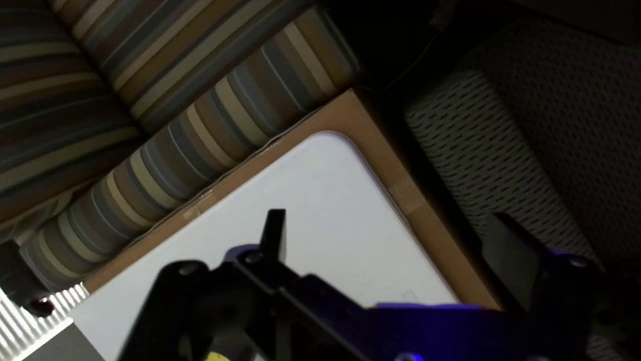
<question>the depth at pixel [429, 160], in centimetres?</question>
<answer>59.8 centimetres</answer>
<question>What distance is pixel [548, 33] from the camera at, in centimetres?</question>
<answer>61.2 centimetres</answer>
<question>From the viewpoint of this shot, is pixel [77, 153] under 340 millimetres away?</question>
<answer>no</answer>
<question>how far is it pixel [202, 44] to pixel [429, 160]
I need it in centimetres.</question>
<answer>48.6 centimetres</answer>
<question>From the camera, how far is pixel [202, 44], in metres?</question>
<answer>0.719 metres</answer>
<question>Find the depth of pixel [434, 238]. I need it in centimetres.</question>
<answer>53.5 centimetres</answer>
